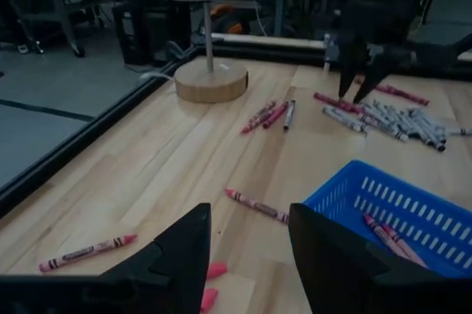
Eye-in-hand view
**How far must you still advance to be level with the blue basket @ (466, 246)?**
11.9 centimetres

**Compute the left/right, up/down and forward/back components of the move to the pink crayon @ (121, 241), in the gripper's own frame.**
11.8 centimetres to the left; 11.7 centimetres down; 15.8 centimetres forward

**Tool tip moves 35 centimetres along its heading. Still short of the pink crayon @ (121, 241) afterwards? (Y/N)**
N

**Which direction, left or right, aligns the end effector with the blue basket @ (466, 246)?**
right

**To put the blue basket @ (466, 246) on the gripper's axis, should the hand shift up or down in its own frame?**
down

